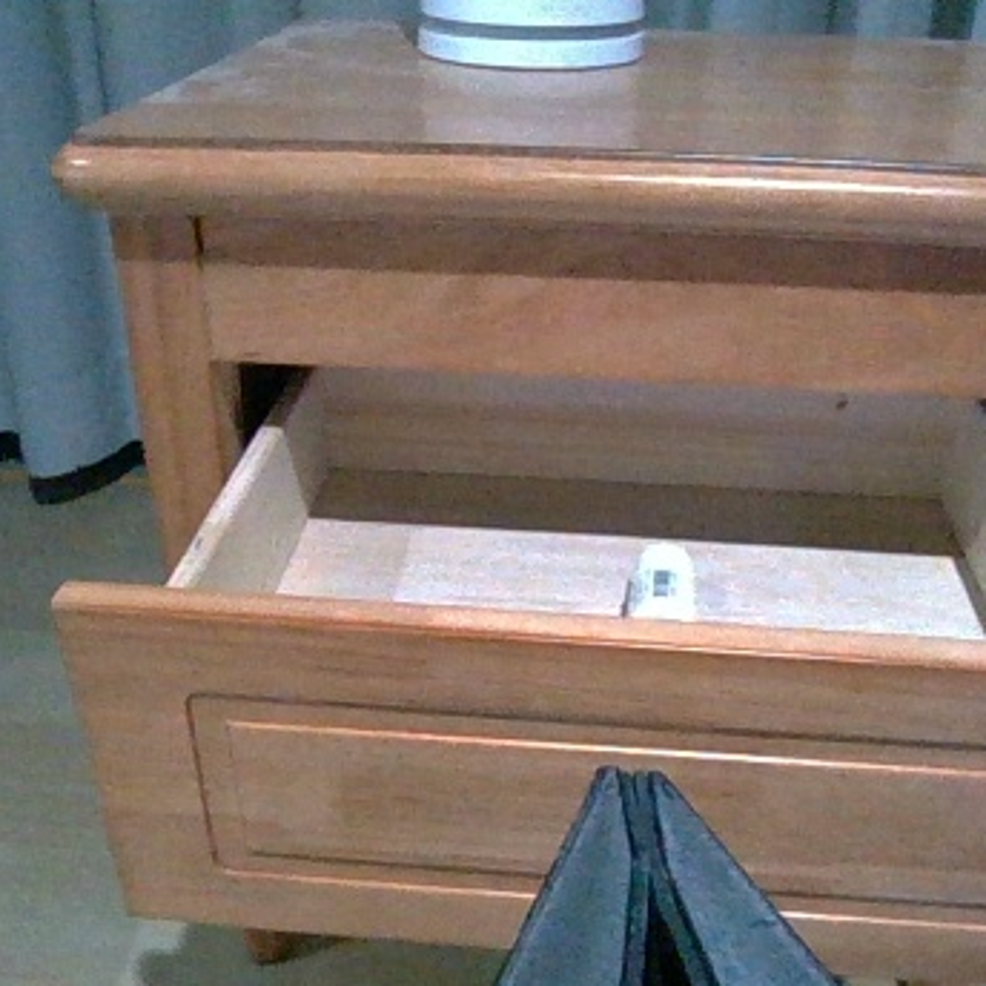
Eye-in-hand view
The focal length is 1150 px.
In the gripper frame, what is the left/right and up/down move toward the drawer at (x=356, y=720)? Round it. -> Shift 6 centimetres left and 15 centimetres down.
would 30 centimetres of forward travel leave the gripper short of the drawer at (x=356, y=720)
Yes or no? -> no
